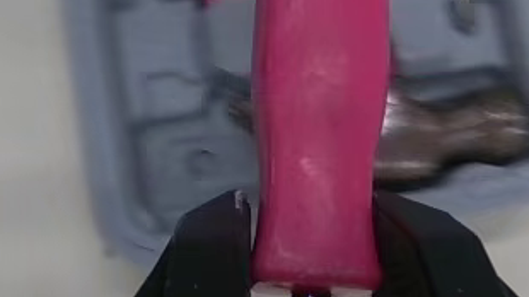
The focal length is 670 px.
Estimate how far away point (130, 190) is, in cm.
15.3
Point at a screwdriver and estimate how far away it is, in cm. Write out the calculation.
Location: (316, 0)
Edges: (258, 153), (374, 153)
Apparent size = 374 - 258 = 116 px
Actual size ≈ 1.7 cm
Depth = focal length · actual size / apparent size = 670 · 1.7 / 116 = 9.8 cm
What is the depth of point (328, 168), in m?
0.094
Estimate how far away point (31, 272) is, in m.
0.166
